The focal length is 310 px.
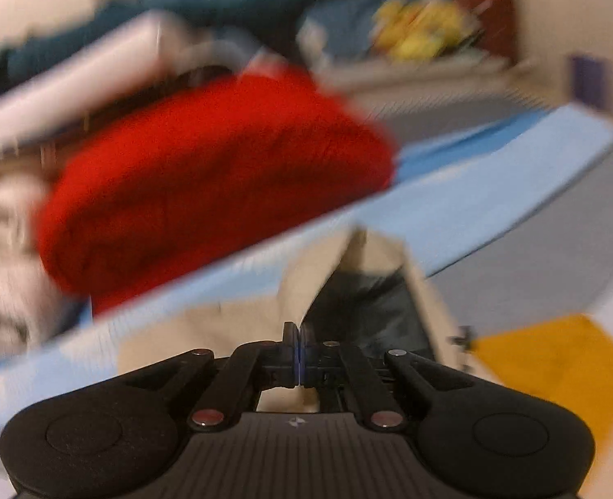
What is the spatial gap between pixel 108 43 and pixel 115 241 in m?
0.314

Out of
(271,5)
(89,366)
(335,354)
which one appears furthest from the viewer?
(271,5)

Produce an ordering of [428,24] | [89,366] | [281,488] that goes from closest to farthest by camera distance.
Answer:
[281,488], [89,366], [428,24]

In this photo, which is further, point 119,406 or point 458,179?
point 458,179

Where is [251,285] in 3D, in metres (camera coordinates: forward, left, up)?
(0.360, 0.066, -0.043)

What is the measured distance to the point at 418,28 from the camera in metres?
0.832

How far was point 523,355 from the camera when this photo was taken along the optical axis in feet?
0.709

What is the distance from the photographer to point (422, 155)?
0.566 meters

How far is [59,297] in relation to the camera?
1.224ft

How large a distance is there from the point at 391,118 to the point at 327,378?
2.903ft

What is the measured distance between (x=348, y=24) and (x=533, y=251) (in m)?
1.468

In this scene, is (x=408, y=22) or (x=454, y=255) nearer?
(x=454, y=255)

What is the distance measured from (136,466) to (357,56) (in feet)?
5.529

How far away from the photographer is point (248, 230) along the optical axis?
0.404 m

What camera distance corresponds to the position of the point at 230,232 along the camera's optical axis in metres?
0.397

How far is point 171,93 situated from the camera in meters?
0.372

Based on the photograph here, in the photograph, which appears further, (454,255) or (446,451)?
(454,255)

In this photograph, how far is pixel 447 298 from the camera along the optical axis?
0.317 m

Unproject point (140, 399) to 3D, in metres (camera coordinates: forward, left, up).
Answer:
(0.060, 0.041, -0.037)

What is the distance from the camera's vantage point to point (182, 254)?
39.8 cm

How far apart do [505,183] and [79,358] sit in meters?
0.719

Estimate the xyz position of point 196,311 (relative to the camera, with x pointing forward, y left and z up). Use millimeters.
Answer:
(347, 134, -74)
